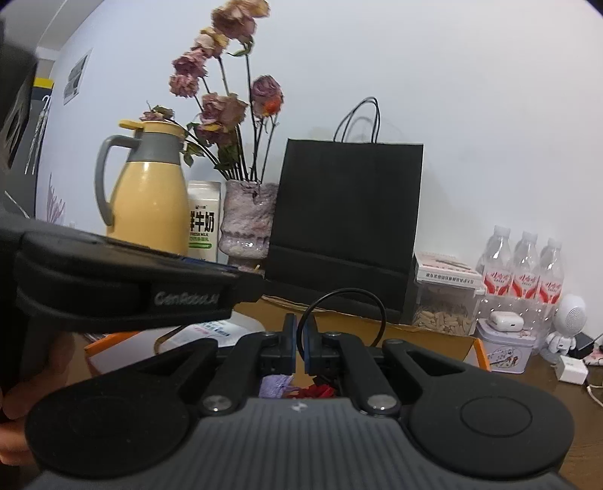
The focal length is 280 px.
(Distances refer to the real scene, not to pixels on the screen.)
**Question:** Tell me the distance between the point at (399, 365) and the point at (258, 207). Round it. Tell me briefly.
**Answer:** Best guess: 18 in.

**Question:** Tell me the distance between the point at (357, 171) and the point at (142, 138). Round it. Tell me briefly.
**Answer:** Best guess: 13 in.

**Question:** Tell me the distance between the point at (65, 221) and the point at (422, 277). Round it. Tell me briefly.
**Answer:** Best guess: 69 in.

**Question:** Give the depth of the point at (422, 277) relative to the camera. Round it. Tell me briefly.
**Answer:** About 14 in.

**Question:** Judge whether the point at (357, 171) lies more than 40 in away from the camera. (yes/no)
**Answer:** No.

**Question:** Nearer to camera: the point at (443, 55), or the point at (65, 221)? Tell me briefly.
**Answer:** the point at (443, 55)

